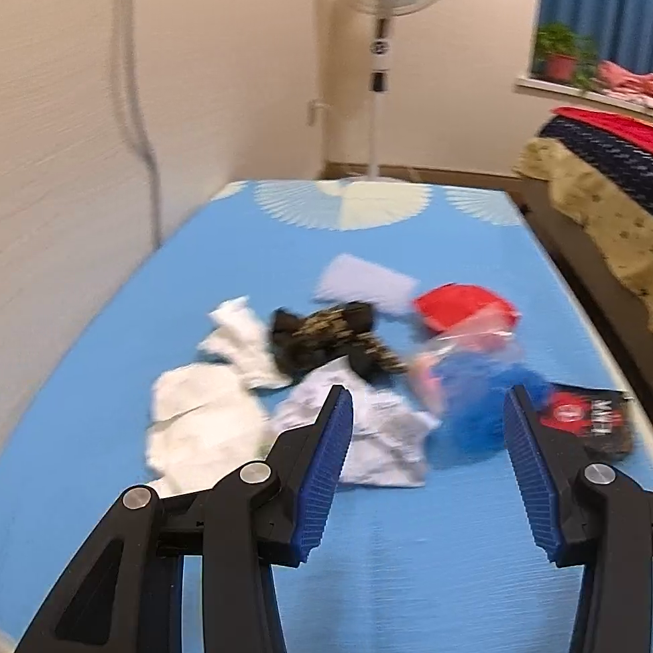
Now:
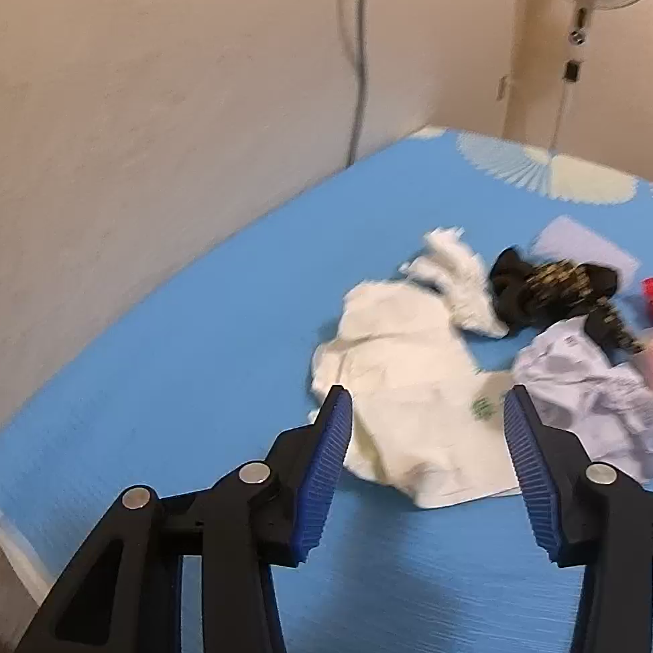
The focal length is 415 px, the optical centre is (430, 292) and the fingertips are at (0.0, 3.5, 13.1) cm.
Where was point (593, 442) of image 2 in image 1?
[354, 464]
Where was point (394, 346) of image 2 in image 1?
[199, 416]
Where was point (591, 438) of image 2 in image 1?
[353, 461]
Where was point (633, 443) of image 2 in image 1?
[395, 457]
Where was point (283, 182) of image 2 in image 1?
[101, 286]
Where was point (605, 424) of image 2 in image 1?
[363, 447]
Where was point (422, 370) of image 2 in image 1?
[226, 430]
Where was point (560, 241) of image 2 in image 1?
[339, 280]
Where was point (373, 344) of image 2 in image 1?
[183, 420]
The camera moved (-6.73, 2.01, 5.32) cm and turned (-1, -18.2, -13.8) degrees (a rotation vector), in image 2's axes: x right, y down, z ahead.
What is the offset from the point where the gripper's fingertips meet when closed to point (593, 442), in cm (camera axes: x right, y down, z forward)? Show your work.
Same point in image 1: (354, 464)
Lens distortion: too large to triangulate
Depth ≈ 16.8 cm
Right of the camera ≈ 7.4 cm
Down from the camera ≈ 6.8 cm
Offset = (right, down, depth) - fingertips = (7.4, 6.8, 16.8) - (0.0, 3.5, 13.1) = (7.4, 3.3, 3.7) cm
If I closed now, would that point be between the fingertips? no
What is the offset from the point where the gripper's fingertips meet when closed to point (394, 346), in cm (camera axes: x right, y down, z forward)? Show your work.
Same point in image 1: (199, 416)
Lens distortion: too large to triangulate
Depth ≈ 21.5 cm
Right of the camera = (x - centre x) * depth / focal length = (394 - 430) * 21.5 / 415 = -1.9 cm
Down from the camera = (y - centre y) * depth / focal length = (346 - 292) * 21.5 / 415 = 2.8 cm
Offset = (right, down, depth) - fingertips = (-1.9, 2.8, 21.5) - (0.0, 3.5, 13.1) = (-1.9, -0.7, 8.4) cm
If I closed now, would that point be between the fingertips? no
